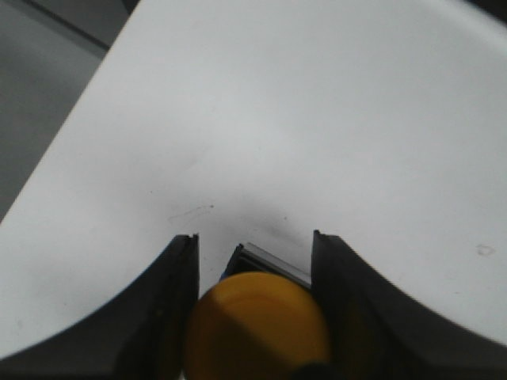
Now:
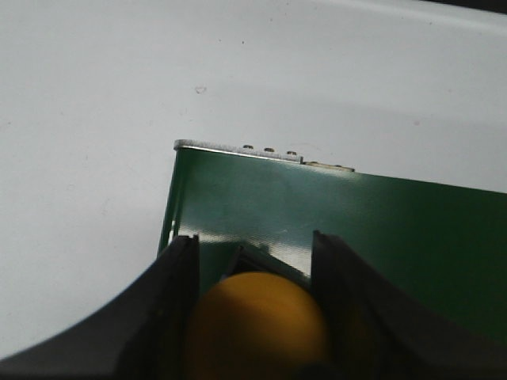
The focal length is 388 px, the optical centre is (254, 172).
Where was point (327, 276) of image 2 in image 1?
on the gripper
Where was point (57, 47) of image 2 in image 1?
[308, 118]
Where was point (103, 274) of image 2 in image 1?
out of view
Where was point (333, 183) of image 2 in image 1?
out of view
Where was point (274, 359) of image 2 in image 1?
on the gripper
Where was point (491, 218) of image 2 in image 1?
out of view
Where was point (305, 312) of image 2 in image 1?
on the gripper
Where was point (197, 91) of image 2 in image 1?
[483, 254]
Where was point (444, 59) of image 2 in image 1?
out of view
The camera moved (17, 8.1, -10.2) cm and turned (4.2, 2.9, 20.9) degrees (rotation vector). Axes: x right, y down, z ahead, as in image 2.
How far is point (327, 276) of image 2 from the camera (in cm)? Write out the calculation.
Match in image 1: it moves with the camera, so can't triangulate
Depth ≈ 11.2 cm
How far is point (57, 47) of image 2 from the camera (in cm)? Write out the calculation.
Match in image 1: (308, 118)
Lens distortion: small
With the camera's turn undone = (308, 118) rotated by (-4.2, -2.9, -20.9) degrees = (271, 134)
Parallax in x = 271 - 57 = 214 px
Pixels from centre = 271 - 254 = 17 px
Depth = (focal length × move right - pixels from centre × move ahead) / parallax = (388 × 17 - 17 × (-10.2)) / 214 = (6596 - (-173.4)) / 214 = 6769.4 / 214 = 31.6 cm
